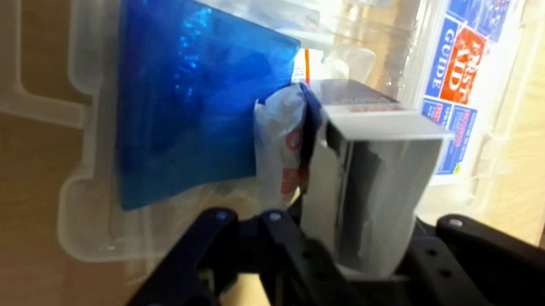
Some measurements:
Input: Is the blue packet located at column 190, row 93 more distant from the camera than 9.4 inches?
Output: Nope.
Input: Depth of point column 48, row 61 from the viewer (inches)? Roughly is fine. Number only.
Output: 6
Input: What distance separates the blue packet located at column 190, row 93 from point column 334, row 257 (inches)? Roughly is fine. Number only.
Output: 4
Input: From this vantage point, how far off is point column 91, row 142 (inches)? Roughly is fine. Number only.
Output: 5
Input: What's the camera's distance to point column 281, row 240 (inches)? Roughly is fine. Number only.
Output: 4
